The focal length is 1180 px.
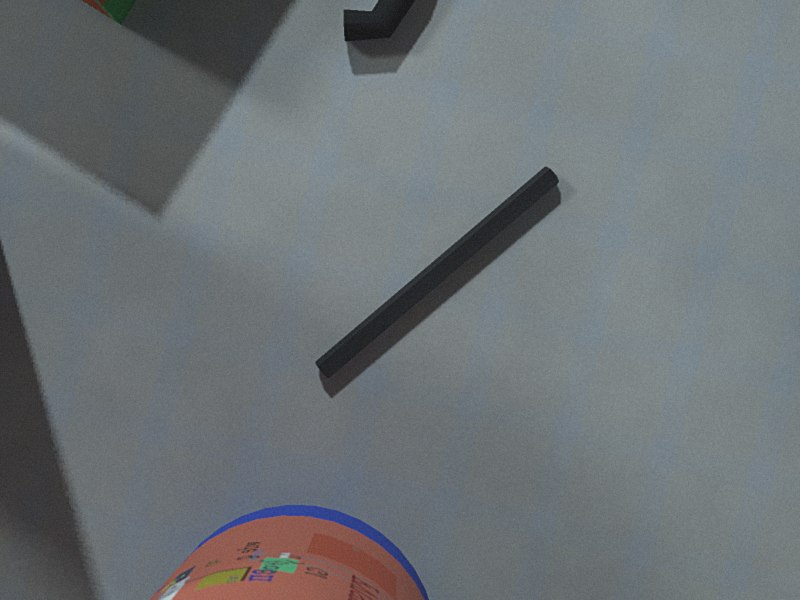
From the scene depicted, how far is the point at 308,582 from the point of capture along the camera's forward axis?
0.617ft

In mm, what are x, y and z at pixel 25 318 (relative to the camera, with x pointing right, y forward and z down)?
(-83, 261, 4)

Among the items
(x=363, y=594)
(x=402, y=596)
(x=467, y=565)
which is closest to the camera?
(x=363, y=594)

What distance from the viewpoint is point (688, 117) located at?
0.262m

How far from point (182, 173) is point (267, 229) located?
0.023 metres

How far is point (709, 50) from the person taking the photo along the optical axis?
26.2cm

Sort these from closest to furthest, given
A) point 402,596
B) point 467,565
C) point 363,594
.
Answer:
point 363,594 < point 402,596 < point 467,565

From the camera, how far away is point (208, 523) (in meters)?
0.261

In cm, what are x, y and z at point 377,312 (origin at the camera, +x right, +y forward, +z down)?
(-0.5, 25.8, 0.3)

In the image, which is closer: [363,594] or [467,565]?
[363,594]

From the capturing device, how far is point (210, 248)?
0.262 metres

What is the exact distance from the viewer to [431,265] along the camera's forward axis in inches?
10.19

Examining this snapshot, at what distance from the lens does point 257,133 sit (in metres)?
0.262

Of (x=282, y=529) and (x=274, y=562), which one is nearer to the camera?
(x=274, y=562)

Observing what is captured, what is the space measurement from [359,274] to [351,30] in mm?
53

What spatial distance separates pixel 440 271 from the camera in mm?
257

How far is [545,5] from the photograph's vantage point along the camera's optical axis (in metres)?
0.263

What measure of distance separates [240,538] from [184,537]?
40 mm

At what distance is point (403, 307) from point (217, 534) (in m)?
0.062

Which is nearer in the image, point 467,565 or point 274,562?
point 274,562

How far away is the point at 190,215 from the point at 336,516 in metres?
0.073

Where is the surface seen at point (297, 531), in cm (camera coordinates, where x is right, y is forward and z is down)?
(-2.0, 22.8, 4.5)

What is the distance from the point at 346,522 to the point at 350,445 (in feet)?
0.060
